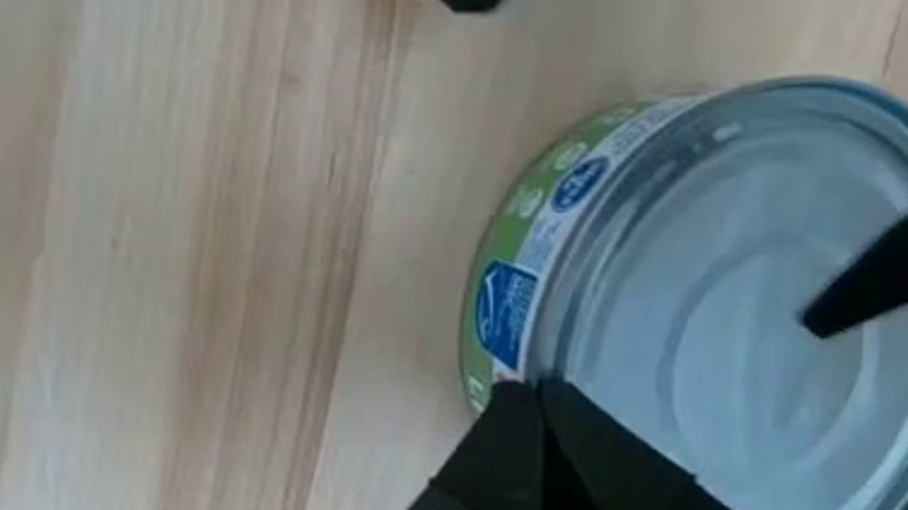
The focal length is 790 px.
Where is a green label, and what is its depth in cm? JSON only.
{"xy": [517, 250], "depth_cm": 11.4}
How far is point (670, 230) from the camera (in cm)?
10.8
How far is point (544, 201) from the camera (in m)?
0.113
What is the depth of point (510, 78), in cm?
11.7
